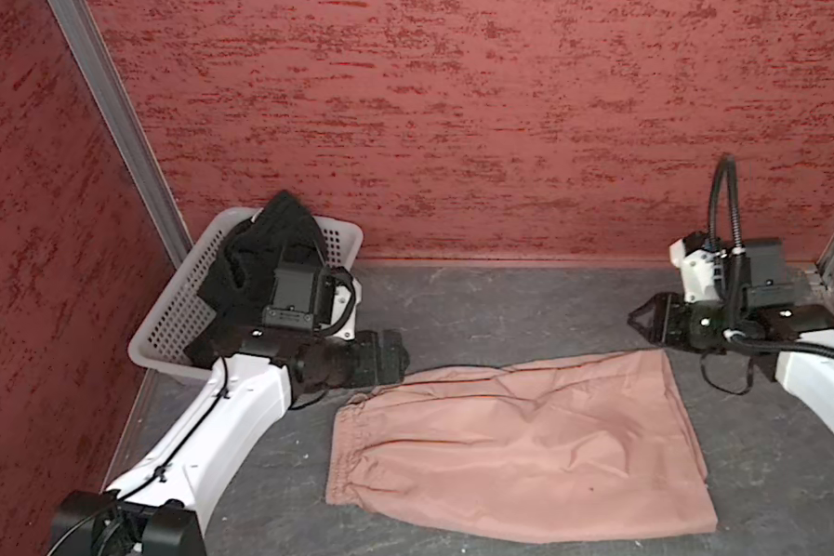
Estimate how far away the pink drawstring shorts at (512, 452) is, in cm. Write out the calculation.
Opposite edges: (329, 464), (694, 441)
Actual span ≈ 52.4 cm
Apparent span = √((694 − 329)² + (464 − 441)²) = 366 px
Focal length ≈ 670 px
Distance = focal length × actual span ÷ apparent span = 670 × 52.4 ÷ 366 = 95.9 cm
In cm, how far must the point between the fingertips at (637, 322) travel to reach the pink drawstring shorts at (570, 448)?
20.0
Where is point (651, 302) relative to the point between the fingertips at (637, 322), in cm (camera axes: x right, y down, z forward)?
0.2, -2.4, -6.9
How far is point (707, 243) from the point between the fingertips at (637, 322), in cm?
14.6
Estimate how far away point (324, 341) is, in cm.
74.4
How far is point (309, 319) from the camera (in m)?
0.685
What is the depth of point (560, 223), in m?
1.198
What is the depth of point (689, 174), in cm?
111.0
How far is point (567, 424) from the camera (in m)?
0.978
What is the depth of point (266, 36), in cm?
93.2
